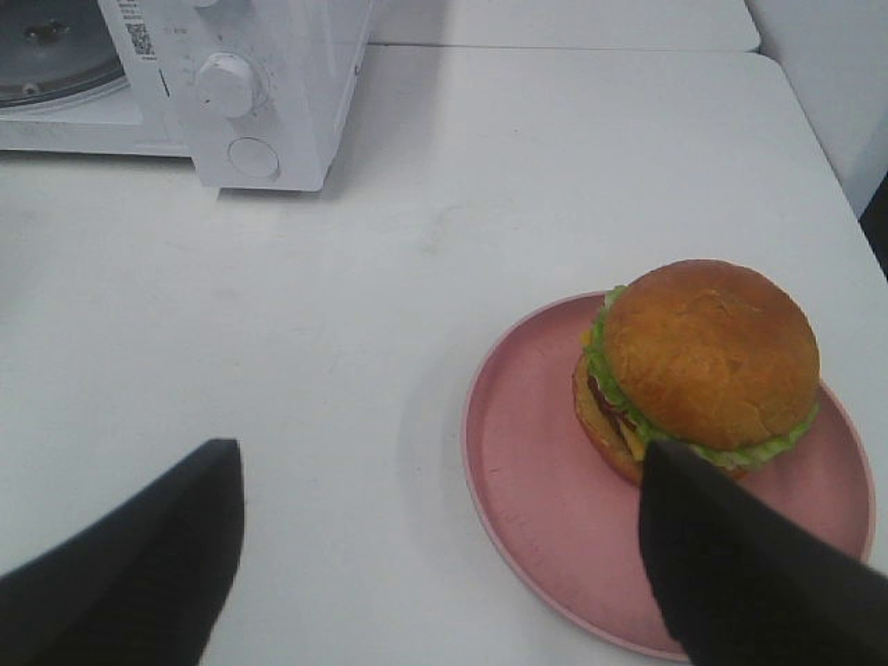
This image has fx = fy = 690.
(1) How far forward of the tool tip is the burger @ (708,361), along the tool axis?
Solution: 17.4 cm.
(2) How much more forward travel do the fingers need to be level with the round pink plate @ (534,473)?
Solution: 21.4 cm.
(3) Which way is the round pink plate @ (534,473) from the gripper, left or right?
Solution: Right.
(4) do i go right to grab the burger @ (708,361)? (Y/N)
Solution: Y.
